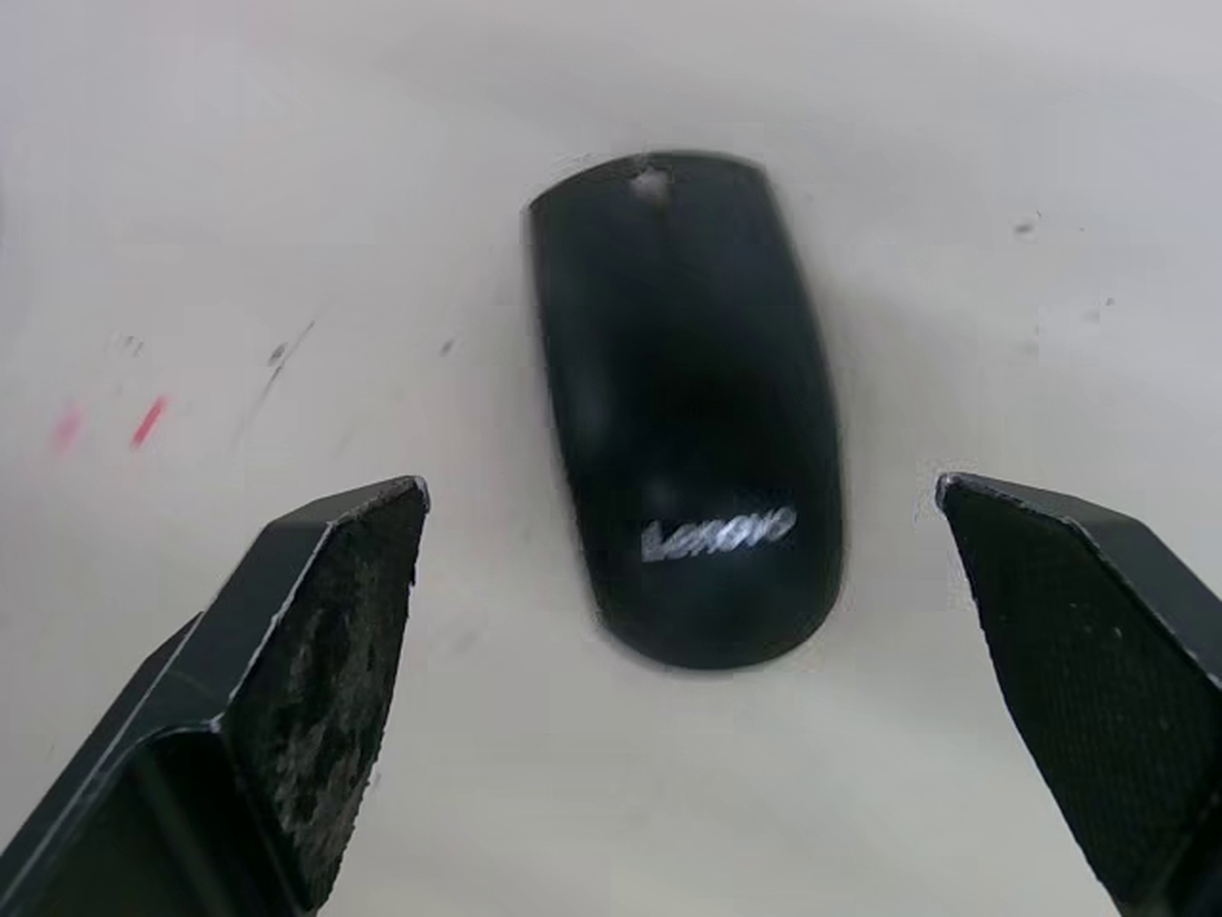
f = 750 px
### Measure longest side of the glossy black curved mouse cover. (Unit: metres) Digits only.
0.111

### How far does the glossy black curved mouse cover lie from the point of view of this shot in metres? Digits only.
0.154

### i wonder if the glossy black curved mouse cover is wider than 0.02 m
Yep

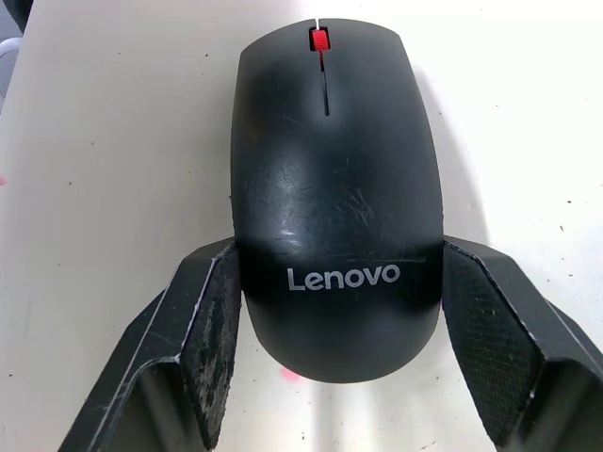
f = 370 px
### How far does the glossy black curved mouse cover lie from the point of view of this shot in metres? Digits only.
0.086

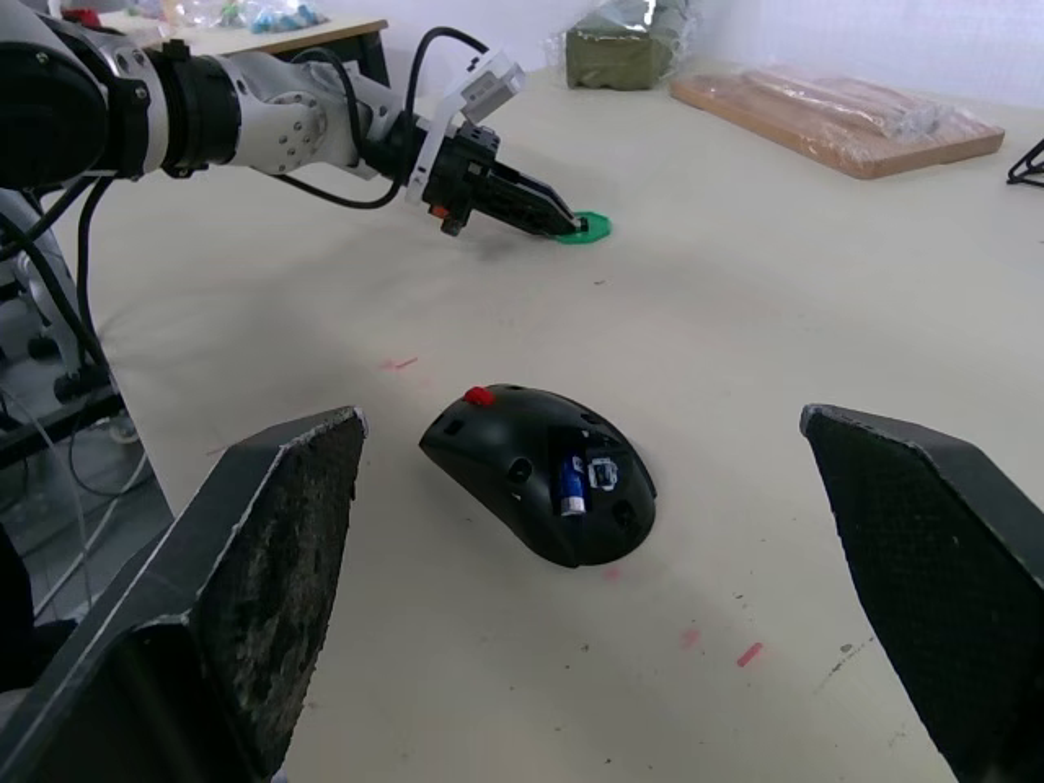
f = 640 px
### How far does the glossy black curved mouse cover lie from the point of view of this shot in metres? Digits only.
0.250

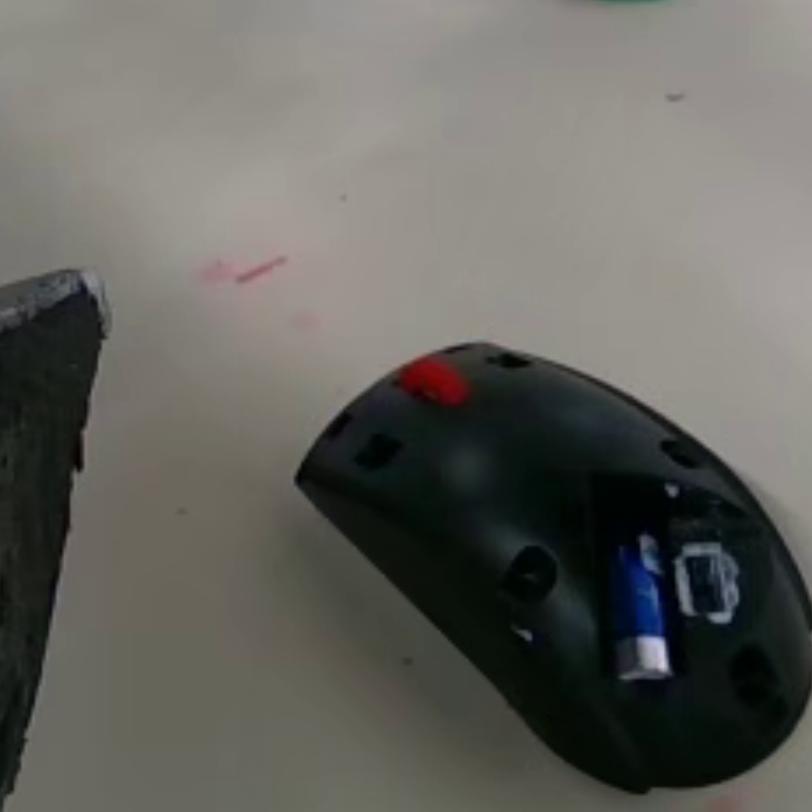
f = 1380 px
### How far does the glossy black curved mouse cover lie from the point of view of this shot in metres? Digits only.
0.244

